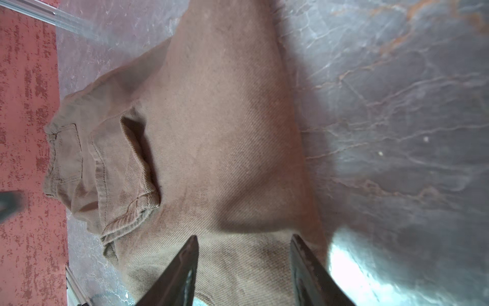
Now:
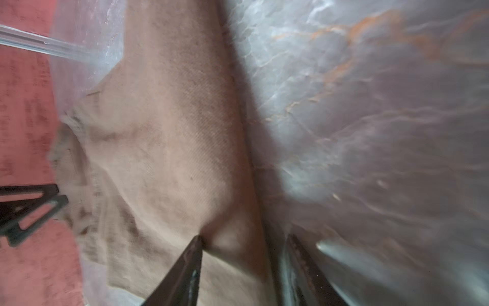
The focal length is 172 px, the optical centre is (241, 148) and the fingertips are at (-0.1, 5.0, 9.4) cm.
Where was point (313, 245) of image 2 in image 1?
[353, 199]
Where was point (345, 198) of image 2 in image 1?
[390, 154]
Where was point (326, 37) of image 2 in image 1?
[386, 14]
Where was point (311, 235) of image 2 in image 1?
[352, 190]
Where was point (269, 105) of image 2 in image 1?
[322, 74]
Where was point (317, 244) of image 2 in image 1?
[357, 198]
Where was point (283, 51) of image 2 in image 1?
[342, 25]
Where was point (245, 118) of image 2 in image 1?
[294, 86]
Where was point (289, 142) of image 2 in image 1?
[338, 107]
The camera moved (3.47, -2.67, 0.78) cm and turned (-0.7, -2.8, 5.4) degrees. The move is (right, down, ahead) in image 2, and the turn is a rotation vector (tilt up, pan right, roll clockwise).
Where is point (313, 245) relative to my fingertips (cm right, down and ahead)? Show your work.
In image 1: (353, 199)
Lens distortion: small
With the camera's turn undone = (353, 199) rotated by (0.7, 2.8, -5.4) degrees = (369, 187)
Shift in y = 187 - 245 = -58 px
Pixels from centre = 187 - 148 = 39 px
Depth = (focal length * move down - pixels from centre * move ahead) / shift = (172 * (-2.67) - 39 * 0.78) / (-58) = (-459.24 - 30.42) / (-58) = -489.66 / (-58) = 8.4 cm
Right of the camera ~ 3.5 cm
Down from the camera ~ 4.4 cm
Offset = (right, down, depth) - fingertips = (3.5, 4.4, 8.4) - (-0.1, 5.0, 9.4) = (3.6, -0.6, -1.0) cm
Between the fingers? maybe
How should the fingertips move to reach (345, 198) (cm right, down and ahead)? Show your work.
In image 1: (390, 154)
Lens distortion: small
With the camera's turn undone = (390, 154) rotated by (0.7, 2.8, -5.4) degrees = (405, 137)
Shift in y = 137 - 198 = -61 px
Pixels from centre = 137 - 148 = -11 px
Depth = (focal length * move down - pixels from centre * move ahead) / shift = (172 * (-2.67) - (-11) * 0.78) / (-61) = (-459.24 - (-8.58)) / (-61) = -450.66 / (-61) = 7.4 cm
Right of the camera ~ 4.5 cm
Down from the camera ~ 2.0 cm
Offset = (right, down, depth) - fingertips = (4.5, 2.0, 7.4) - (-0.1, 5.0, 9.4) = (4.6, -3.0, -2.0) cm
Between the fingers? no
